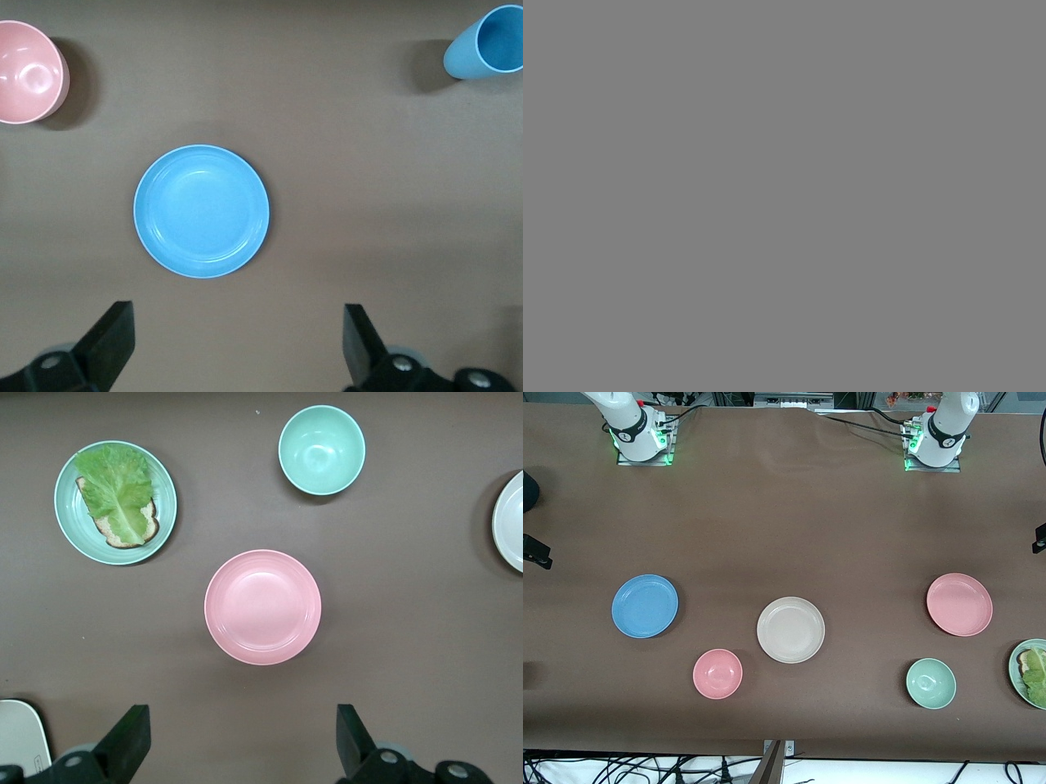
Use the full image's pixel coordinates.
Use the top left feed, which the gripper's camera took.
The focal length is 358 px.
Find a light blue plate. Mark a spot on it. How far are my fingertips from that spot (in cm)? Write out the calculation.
Where the fingertips would meet: pixel (241, 312), depth ≈ 16.4 cm
Light blue plate: pixel (202, 211), depth ≈ 54.4 cm
Ahead = object depth - fingertip depth = 54.4 - 16.4 = 38.0 cm
Right of the fingertips ≈ -8.6 cm
Down from the fingertips ≈ -1.6 cm
Distance = √(ahead² + right² + down²) = √(38.0² + (-8.6)² + (-1.6)²) = 39.0 cm
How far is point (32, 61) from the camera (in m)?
0.514
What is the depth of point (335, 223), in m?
0.547
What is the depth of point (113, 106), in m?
0.533
